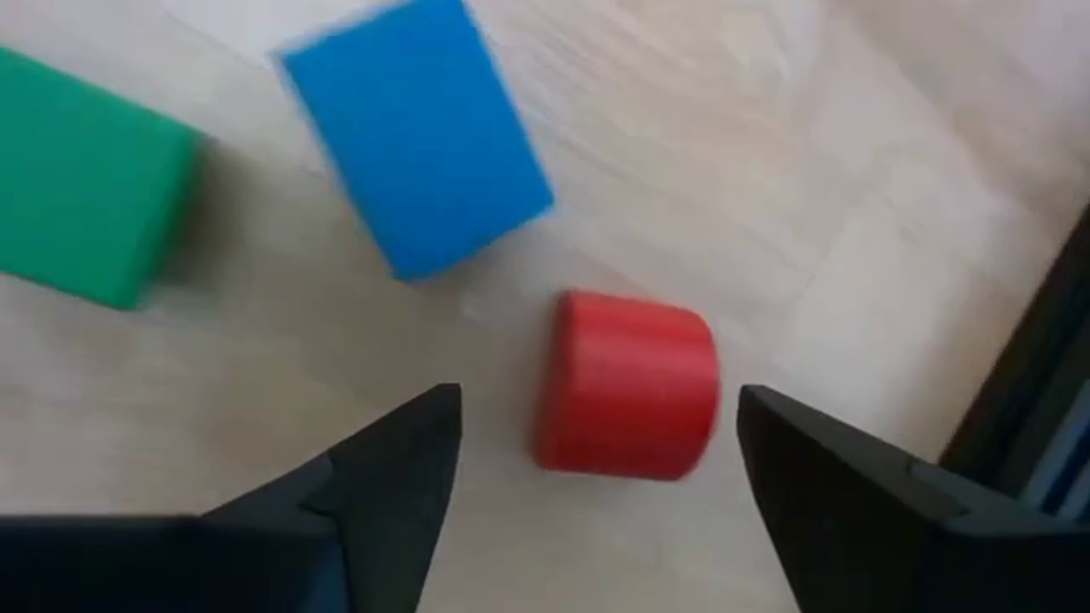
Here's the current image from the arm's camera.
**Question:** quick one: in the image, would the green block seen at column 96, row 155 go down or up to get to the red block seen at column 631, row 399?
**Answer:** down

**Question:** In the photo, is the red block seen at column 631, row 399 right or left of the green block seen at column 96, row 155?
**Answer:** right

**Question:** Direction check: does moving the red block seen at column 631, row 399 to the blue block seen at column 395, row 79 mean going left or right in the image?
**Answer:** left

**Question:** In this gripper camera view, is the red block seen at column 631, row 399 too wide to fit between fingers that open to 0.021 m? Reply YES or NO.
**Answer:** YES

